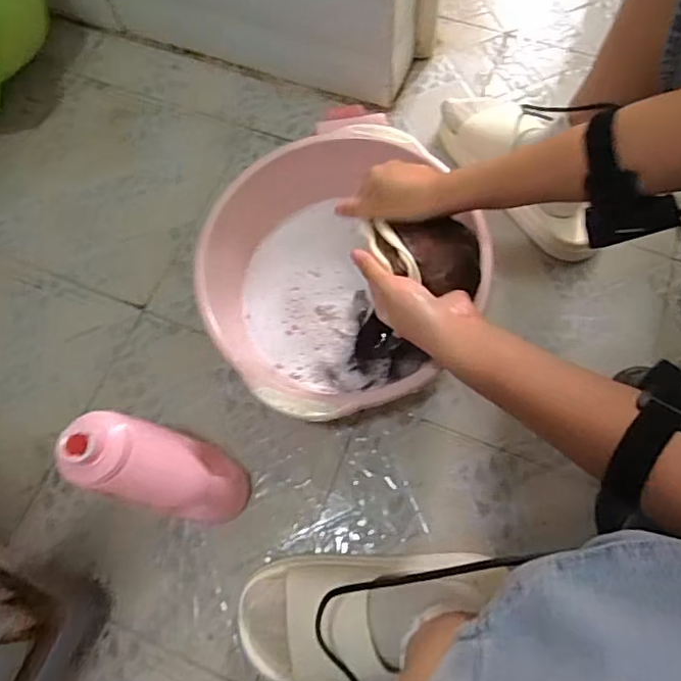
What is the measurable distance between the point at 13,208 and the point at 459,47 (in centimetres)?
70.3

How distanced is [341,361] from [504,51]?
0.57m

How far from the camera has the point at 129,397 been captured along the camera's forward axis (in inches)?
27.78

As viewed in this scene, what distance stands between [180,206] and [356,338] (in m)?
0.33

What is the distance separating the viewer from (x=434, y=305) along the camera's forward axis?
449 millimetres

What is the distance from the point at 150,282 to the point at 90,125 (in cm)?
28.9

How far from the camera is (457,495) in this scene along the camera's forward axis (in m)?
0.65

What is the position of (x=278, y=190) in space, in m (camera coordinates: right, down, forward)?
(-0.073, -0.186, 0.670)

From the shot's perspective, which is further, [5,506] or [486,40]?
[486,40]

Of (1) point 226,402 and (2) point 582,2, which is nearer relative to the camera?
(1) point 226,402

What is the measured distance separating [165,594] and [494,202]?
0.52m

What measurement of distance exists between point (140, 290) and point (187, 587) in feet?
1.15

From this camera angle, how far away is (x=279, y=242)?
707mm

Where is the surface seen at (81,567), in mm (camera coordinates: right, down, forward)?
(-266, 225, 647)

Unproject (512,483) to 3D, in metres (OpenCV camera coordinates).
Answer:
(0.188, 0.147, 0.637)

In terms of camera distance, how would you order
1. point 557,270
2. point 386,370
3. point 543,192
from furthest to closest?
1. point 557,270
2. point 386,370
3. point 543,192

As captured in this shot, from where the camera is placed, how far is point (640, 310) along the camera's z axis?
0.70m

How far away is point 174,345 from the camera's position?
0.72m

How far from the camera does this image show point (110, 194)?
793mm

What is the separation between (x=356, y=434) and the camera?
2.210 feet

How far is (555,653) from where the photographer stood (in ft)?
0.81

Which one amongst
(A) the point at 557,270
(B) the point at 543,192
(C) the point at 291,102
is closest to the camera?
(B) the point at 543,192

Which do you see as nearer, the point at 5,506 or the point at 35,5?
the point at 5,506
